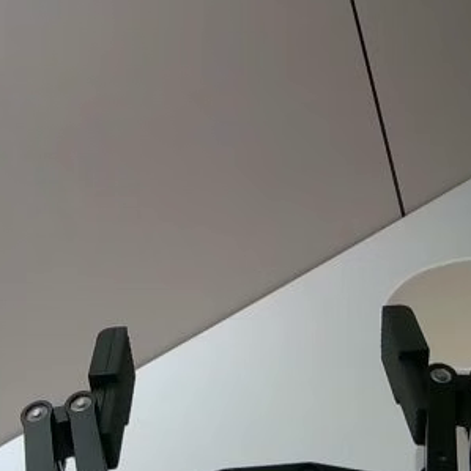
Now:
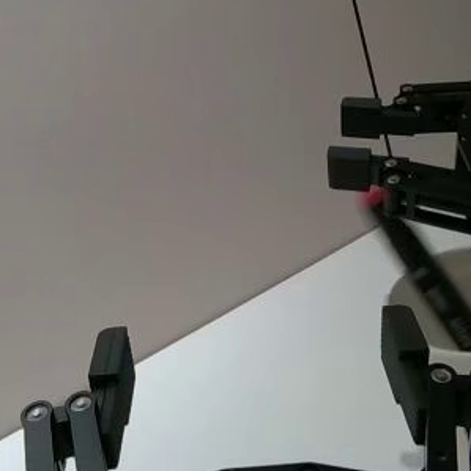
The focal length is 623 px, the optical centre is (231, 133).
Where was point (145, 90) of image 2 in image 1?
[147, 96]
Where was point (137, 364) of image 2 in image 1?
[139, 368]
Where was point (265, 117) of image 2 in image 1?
[266, 122]
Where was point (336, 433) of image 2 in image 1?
[336, 439]
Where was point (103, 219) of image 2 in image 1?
[104, 225]
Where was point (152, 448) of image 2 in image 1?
[153, 452]
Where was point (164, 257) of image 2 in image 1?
[165, 262]
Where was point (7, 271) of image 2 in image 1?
[9, 277]
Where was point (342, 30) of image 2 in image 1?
[343, 35]
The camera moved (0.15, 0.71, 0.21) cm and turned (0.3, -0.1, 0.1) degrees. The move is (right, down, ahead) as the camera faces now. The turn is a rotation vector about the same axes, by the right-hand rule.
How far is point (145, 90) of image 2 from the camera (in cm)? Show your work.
In image 1: (147, 96)
Lens distortion: small
With the camera's turn undone = (147, 96) rotated by (-0.3, 0.1, -0.1) degrees = (148, 99)
Parallax in y = 99 - 90 = 9 px, too small to triangulate
Estimated depth: about 48.0 cm
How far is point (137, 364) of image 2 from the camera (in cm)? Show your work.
In image 1: (139, 368)
Lens distortion: small
With the camera's turn undone = (139, 368) rotated by (-0.3, 0.1, -0.1) degrees = (140, 372)
Parallax in y = 372 - 364 = 8 px, too small to triangulate
Estimated depth: about 51.1 cm
